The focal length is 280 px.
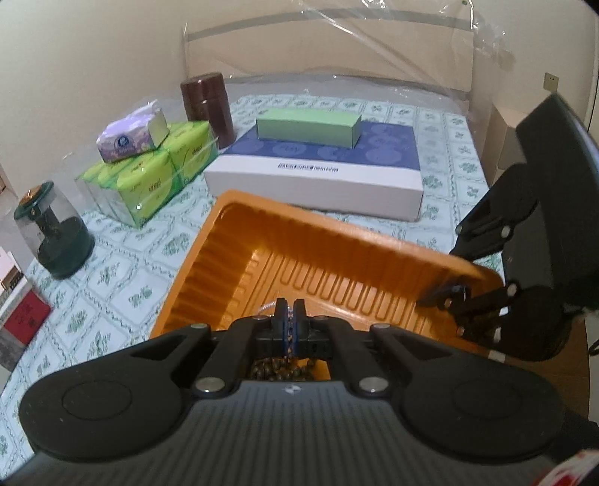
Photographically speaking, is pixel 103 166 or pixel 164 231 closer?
pixel 164 231

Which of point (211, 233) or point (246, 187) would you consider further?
point (246, 187)

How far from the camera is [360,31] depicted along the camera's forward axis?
947 mm

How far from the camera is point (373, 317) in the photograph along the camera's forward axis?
0.236 meters

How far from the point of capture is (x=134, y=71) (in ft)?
3.593

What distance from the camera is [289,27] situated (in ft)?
3.455

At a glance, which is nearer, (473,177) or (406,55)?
(473,177)

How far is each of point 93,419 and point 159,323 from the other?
0.202m

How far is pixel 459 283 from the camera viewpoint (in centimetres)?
18.6

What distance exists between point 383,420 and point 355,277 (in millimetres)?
205

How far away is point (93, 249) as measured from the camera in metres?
0.420

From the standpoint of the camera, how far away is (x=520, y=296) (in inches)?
4.67

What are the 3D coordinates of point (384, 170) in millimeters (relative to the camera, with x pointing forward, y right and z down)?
(393, 137, -100)

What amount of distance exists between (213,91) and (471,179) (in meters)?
0.593

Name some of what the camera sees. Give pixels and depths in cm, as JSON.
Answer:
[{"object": "white-and-blue flat box", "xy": [318, 172], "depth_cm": 40.2}, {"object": "dark brown canister", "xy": [208, 107], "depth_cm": 58.4}, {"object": "purple tissue pack", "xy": [131, 138], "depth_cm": 44.8}, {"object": "green carton", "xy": [309, 129], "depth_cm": 47.0}]

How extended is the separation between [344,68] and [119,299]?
1235 mm

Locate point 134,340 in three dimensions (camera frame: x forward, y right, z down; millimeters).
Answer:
(287, -193, 126)

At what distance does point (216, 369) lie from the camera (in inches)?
2.58
